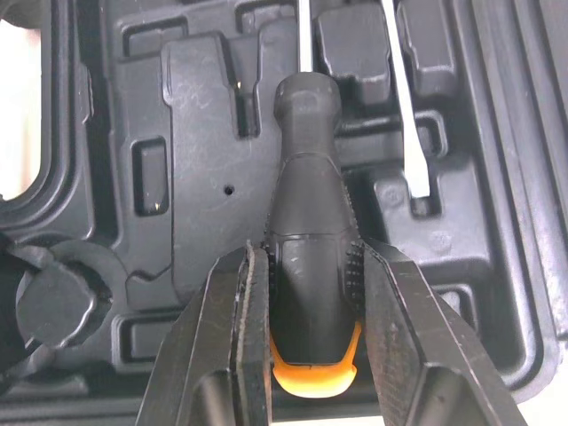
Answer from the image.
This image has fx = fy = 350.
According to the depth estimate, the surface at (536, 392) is 8.8 cm from the camera.
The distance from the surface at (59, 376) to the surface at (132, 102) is 10.2 cm.
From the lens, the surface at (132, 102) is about 13.7 cm away.
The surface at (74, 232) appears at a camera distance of 12.4 cm.
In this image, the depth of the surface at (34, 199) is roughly 12.0 cm.
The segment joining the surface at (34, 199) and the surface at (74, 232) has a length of 1.7 cm.
